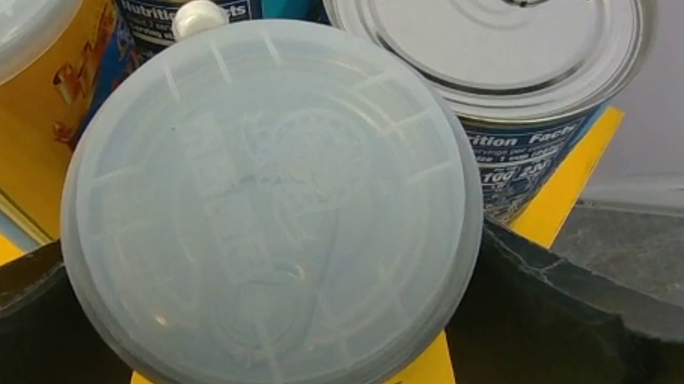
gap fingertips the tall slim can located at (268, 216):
63 millimeters
